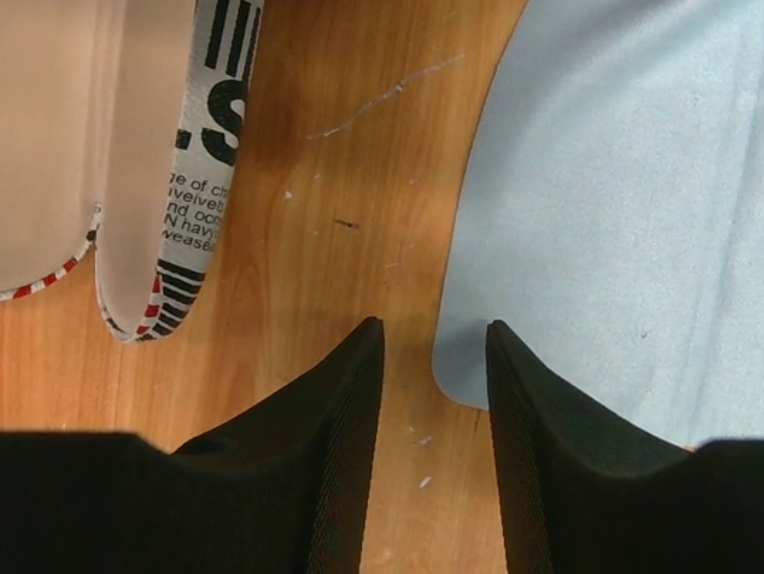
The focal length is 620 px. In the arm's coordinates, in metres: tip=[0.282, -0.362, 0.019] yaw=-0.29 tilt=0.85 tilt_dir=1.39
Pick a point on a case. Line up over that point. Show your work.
Case: at (97, 77)
Where the gripper would land: (433, 311)
Gap right in the picture ≈ -0.088 m
Gap up in the picture ≈ 0.059 m
Picture right, in the arm's axes = (cos(yaw), sin(yaw)) = (cos(-0.29), sin(-0.29)) = (0.958, -0.286)
Picture up, in the arm's axes = (-sin(yaw), cos(yaw)) = (0.286, 0.958)
Move = gap right × picture right + gap up × picture up = -0.088 × (0.958, -0.286) + 0.059 × (0.286, 0.958) = (-0.067, 0.082) m
Target = tip + move = (0.282, -0.362) + (-0.067, 0.082) = (0.215, -0.280) m
Distance to move = √((-0.067)² + 0.082²) = 0.106 m
Lined up to begin with (within 0.02 m)? 0.106 ≥ 0.02, so no
